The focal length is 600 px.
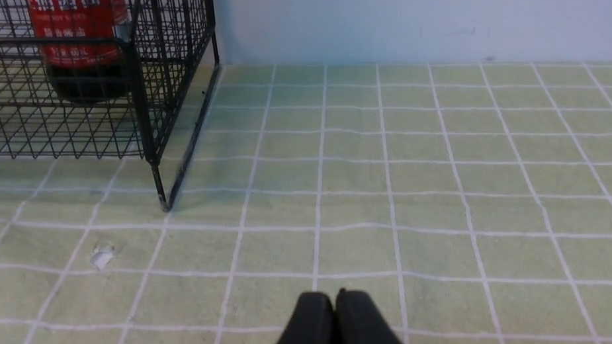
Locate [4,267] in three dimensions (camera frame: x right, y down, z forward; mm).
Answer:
(-177, 56, 355)

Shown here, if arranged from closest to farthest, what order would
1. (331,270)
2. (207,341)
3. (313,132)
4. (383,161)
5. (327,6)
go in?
(207,341) → (331,270) → (383,161) → (313,132) → (327,6)

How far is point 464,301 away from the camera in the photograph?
1.057 feet

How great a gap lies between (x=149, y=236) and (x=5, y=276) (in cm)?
8.2

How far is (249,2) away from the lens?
0.548 metres

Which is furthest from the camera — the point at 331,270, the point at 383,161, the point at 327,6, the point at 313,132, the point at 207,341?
the point at 327,6

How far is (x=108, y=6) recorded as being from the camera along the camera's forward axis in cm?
40.5

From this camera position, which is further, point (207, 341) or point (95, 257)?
point (95, 257)

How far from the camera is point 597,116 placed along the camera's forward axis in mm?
480

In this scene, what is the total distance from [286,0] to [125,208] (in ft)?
0.829

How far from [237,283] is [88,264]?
91 mm

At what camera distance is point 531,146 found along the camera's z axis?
0.447 metres

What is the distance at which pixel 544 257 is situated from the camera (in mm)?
349

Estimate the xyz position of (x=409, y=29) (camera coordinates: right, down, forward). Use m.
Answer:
(0.095, -0.132, 0.555)

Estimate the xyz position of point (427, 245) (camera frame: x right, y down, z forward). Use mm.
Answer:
(73, 44, 360)

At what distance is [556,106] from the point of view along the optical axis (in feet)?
1.624

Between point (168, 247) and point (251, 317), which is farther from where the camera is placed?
point (168, 247)

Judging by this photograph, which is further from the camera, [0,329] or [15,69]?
[15,69]

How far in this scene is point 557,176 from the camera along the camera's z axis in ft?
1.358

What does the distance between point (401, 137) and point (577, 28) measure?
8.64 inches

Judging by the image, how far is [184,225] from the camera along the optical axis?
38.2cm

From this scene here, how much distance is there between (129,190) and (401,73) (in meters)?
0.273

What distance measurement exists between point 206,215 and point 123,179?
3.01 inches
